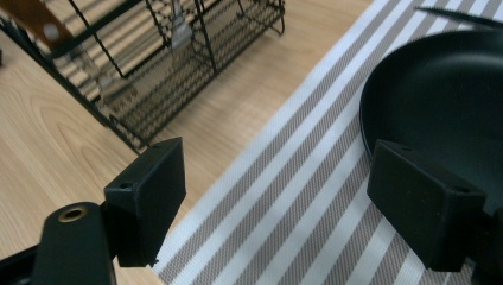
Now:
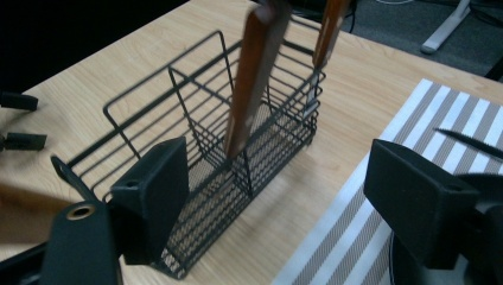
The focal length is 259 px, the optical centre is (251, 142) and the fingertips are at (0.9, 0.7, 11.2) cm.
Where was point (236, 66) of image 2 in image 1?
out of view
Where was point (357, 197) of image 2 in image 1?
[331, 74]
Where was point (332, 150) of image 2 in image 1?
[306, 37]
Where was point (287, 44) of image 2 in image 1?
out of view
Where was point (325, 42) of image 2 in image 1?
out of view
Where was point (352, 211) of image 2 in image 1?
[326, 86]
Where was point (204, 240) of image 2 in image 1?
[164, 122]
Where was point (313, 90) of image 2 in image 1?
out of view
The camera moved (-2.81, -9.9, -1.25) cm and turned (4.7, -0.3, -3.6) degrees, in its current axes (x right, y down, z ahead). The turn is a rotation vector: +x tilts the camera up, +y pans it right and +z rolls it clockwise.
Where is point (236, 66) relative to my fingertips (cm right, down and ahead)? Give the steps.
In image 1: out of view, so can't triangulate
Depth by eye ≈ 10.9 cm
Right of the camera = (x − centre x) × depth / focal length = (236 − 251) × 10.9 / 259 = -0.6 cm
Down from the camera = (y − centre y) × depth / focal length = (66 − 142) × 10.9 / 259 = -3.2 cm
Offset = (right, down, depth) − fingertips = (-0.6, -3.2, 10.9) − (0.9, 0.7, 11.2) = (-1.5, -3.9, -0.3) cm
Between the fingers? no
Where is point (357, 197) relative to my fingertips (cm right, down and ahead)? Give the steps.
In image 1: (331, 74)
Lens distortion: small
With the camera's turn undone = (331, 74) rotated by (-4.7, 0.3, 3.6) degrees = (334, 101)
Disparity in y = 101 − 197 = -96 px
Pixels from centre = 101 − 142 = -41 px
Depth = (focal length × move down − pixels from centre × move ahead) / disparity = (259 × (-9.9) − (-41) × (-1.25)) / (-96) = (-2564.1 − 51.25) / (-96) = -2615.35 / (-96) = 27.2 cm
Right of the camera ≈ 11.3 cm
Down from the camera ≈ 5.9 cm
Offset = (right, down, depth) − fingertips = (11.3, 5.9, 27.2) − (0.9, 0.7, 11.2) = (10.4, 5.2, 16.0) cm
Between the fingers? no
